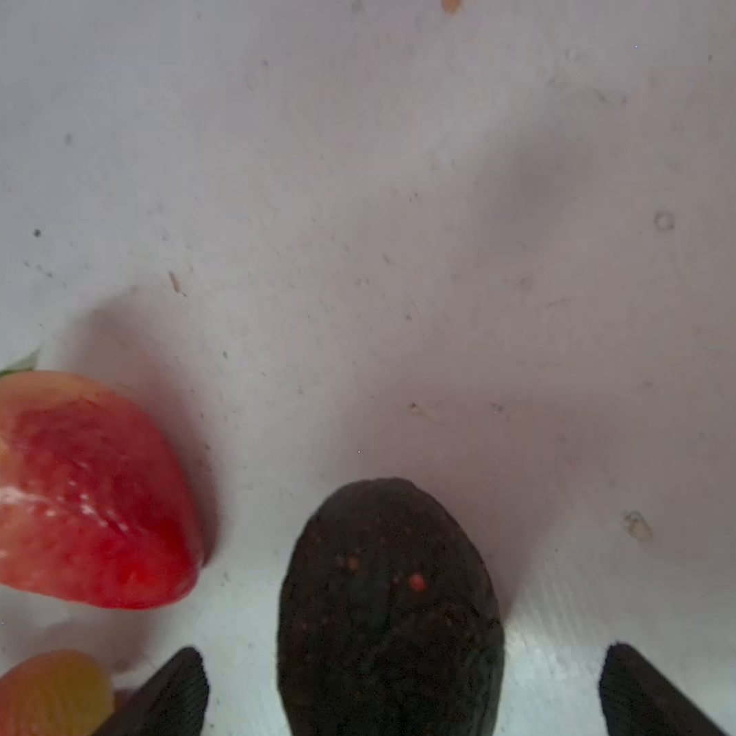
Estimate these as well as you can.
Q1. Excluding the object nearer the right edge of the view, which one remains, the black avocado or the strawberry at (55, 503)?
A1. the strawberry

Q2. If the image were spun half a turn in its own plane, would the strawberry at (55, 503) lie to the right or left of the black avocado?
A2. right

